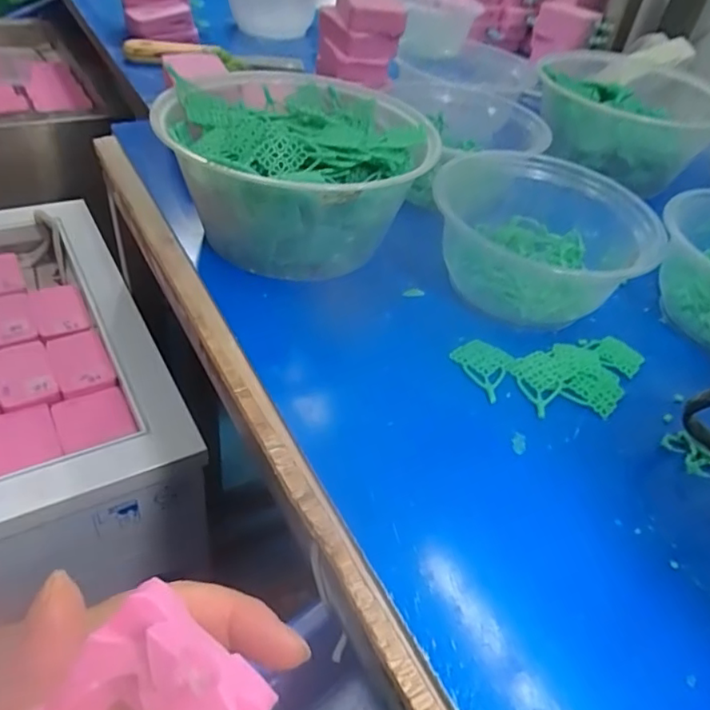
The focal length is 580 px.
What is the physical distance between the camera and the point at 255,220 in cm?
32.0

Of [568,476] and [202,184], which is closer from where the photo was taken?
[568,476]

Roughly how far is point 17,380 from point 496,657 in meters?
0.44

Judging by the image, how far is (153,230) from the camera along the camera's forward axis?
1.258 ft

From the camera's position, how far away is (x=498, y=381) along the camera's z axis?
310 mm

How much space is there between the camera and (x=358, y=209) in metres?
0.32

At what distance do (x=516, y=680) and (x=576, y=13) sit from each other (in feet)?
2.53

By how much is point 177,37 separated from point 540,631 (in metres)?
0.67

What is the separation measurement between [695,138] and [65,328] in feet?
1.85

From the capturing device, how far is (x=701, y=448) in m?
0.29

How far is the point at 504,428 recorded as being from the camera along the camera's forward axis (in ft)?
0.95

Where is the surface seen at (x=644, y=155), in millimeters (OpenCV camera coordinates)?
(230, -159, 462)

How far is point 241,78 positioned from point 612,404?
1.023ft

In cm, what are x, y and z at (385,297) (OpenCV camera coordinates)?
(1.9, -3.5, 35.7)

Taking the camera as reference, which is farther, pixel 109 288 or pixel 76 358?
pixel 109 288

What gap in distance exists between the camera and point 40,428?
18.74 inches

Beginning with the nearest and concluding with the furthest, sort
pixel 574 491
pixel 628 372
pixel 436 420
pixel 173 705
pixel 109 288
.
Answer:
pixel 173 705, pixel 574 491, pixel 436 420, pixel 628 372, pixel 109 288

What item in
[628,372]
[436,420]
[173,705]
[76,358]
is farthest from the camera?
[76,358]

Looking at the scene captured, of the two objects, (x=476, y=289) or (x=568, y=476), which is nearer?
(x=568, y=476)

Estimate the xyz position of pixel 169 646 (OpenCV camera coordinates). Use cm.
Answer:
(-4.3, 6.8, 13.5)

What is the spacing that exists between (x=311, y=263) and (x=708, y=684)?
0.877ft

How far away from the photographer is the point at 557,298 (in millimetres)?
329

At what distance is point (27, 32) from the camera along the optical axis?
2.988ft
